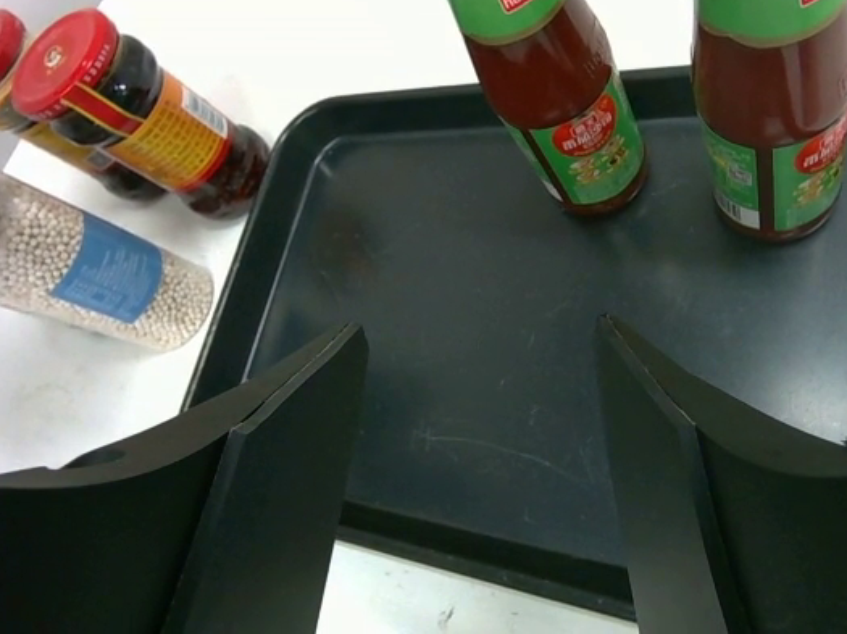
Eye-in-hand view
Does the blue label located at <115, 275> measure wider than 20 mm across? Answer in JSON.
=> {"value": true}
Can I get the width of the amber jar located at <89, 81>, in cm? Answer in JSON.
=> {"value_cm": 5.7}
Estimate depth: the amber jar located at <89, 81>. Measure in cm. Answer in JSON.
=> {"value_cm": 31.0}
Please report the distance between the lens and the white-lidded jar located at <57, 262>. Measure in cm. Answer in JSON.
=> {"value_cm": 31.2}
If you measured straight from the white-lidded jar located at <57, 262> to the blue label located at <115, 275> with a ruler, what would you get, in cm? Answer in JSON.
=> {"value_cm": 3.2}
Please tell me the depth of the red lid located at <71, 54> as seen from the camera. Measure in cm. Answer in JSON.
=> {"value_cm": 31.7}
